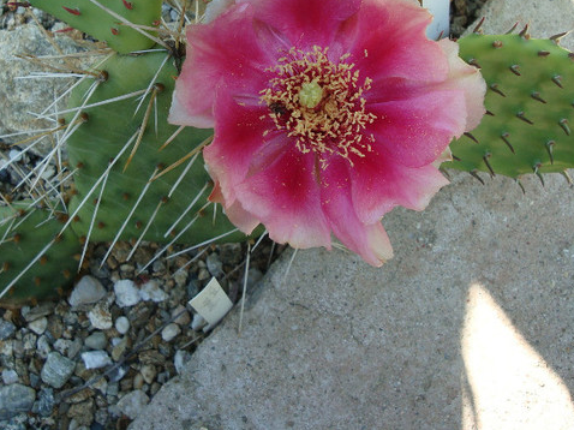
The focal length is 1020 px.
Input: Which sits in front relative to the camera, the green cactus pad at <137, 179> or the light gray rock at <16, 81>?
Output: The green cactus pad.
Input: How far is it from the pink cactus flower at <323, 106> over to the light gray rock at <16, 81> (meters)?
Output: 0.167 m.
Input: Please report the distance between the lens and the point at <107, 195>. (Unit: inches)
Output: 12.7 in.
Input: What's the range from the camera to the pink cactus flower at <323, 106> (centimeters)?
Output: 26.4 cm.
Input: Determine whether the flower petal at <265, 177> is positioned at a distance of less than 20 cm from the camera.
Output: No.
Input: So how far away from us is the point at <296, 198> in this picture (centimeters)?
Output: 26.5 cm.
